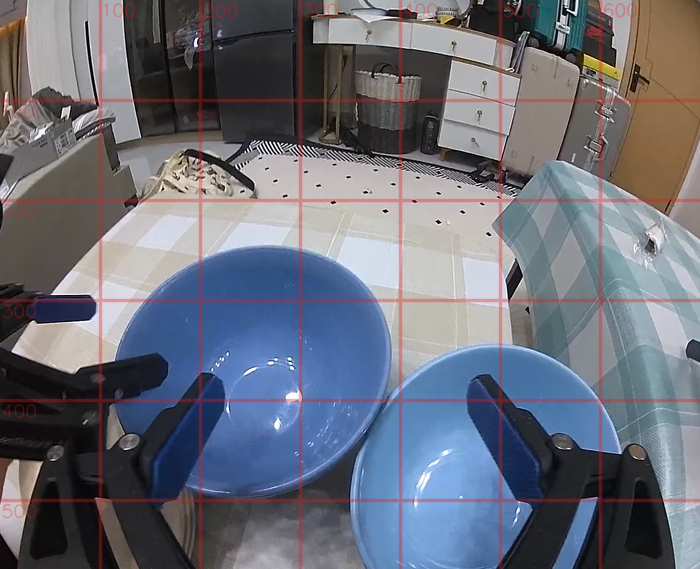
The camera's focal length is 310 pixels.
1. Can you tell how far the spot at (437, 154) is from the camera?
156 centimetres
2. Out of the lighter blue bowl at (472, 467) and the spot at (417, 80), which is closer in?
the lighter blue bowl at (472, 467)
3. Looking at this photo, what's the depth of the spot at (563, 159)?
122 centimetres
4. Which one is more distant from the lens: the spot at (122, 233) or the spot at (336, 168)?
the spot at (336, 168)
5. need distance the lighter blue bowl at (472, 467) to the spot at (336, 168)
134 centimetres
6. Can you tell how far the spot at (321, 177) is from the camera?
126 centimetres
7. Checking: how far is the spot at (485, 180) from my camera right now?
138 centimetres
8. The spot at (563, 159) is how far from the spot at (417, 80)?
86 centimetres
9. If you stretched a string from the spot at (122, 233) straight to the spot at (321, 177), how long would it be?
98 centimetres
